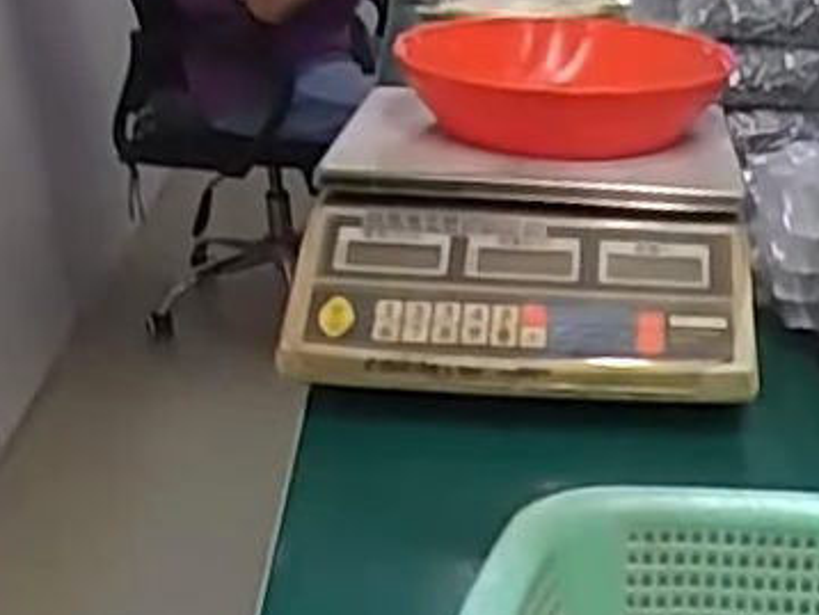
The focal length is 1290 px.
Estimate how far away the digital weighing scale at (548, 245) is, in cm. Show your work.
Endpoints: (298, 251), (752, 281)
Actual size ≈ 27.5 cm
Size in pixels = √((752 − 298)² + (281 − 251)²) = 455 px
Depth = focal length × actual size / size in pixels = 1290 × 27.5 / 455 = 78.0 cm
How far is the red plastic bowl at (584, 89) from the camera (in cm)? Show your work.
Endpoints: (401, 68), (733, 68)
Actual size ≈ 21.9 cm
Size in pixels = 733 − 401 = 332 px
Depth = focal length × actual size / size in pixels = 1290 × 21.9 / 332 = 85.1 cm
